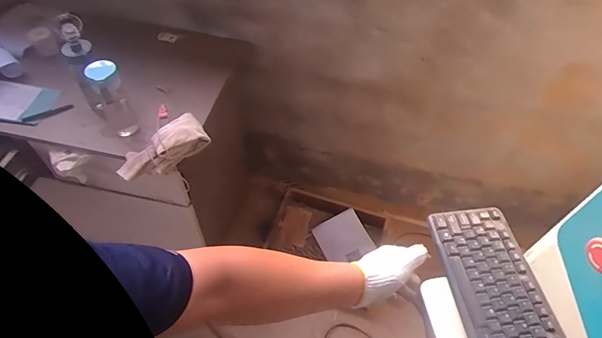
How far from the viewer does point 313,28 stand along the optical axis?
48.98 inches

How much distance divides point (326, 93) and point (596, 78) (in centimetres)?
84.1

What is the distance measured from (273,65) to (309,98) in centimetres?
19.0

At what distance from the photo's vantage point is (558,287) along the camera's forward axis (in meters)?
0.563

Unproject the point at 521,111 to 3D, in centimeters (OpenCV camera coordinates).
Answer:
(76.3, -19.8, 133.5)

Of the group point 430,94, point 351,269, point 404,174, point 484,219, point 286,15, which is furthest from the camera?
point 404,174

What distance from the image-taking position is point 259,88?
1439mm

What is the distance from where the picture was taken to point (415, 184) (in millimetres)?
1655

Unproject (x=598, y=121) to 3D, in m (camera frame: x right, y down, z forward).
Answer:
(0.960, -0.153, 1.244)

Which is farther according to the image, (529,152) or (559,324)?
(529,152)

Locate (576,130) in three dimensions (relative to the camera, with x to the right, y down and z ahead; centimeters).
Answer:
(92.3, -13.1, 129.5)

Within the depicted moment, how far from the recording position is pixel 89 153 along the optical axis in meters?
0.988

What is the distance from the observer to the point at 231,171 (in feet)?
5.615

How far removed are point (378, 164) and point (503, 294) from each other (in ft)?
3.597

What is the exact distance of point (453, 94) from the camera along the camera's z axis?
4.460 feet

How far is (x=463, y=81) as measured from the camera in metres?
1.310

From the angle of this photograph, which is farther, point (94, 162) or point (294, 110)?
point (294, 110)

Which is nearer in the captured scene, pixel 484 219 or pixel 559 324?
pixel 559 324

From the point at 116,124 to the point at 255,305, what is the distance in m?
0.783

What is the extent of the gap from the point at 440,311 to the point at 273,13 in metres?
1.008

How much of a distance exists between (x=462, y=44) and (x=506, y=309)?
0.890 metres

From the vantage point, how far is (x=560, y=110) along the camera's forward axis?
1.279m

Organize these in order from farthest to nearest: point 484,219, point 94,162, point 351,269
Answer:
point 94,162 → point 484,219 → point 351,269
